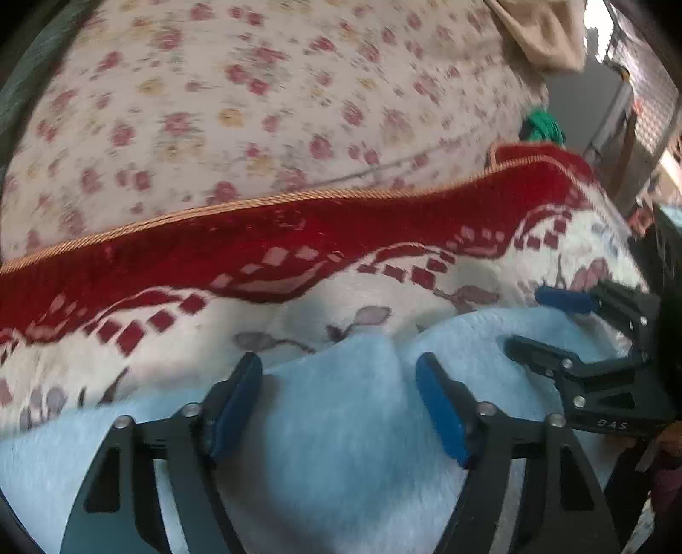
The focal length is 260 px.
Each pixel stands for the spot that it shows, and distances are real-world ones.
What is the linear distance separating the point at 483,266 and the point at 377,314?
178 millimetres

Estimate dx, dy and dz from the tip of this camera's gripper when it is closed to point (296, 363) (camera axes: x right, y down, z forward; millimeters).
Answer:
(-23, 7, 4)

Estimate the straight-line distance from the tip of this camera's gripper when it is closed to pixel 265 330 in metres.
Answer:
0.078

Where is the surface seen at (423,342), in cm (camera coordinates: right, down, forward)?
(5.1, 3.4, 15.0)

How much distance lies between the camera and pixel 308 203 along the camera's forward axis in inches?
10.94

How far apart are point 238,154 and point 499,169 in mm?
397

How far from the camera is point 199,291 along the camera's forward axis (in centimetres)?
20.4

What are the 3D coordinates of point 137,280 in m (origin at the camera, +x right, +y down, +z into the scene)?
(-0.199, -0.006, 0.201)

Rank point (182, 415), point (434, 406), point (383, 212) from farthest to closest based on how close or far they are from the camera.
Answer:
point (383, 212), point (434, 406), point (182, 415)

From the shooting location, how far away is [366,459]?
0.090 metres

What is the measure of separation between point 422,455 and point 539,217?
15.79 inches

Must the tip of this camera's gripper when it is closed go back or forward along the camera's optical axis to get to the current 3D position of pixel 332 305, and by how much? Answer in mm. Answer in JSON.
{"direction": "forward", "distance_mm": 74}

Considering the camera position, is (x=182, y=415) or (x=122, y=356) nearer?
(x=182, y=415)

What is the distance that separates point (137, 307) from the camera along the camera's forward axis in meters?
0.180

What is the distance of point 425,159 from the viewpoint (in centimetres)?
32.4

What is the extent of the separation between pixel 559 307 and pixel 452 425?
167 mm

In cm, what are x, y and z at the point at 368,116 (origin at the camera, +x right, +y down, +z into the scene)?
(3.6, -20.7, 26.9)

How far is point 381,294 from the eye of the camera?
0.724 ft

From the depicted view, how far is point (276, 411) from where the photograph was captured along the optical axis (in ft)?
0.355

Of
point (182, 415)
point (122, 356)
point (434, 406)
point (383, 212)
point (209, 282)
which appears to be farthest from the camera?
point (383, 212)

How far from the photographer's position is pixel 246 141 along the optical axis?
0.224m

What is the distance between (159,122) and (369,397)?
0.294 metres

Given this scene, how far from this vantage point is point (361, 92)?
25.5cm

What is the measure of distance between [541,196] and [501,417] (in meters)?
0.419

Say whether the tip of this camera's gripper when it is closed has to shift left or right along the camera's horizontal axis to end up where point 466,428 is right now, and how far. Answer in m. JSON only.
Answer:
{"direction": "right", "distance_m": 0.041}

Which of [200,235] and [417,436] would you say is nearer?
[417,436]
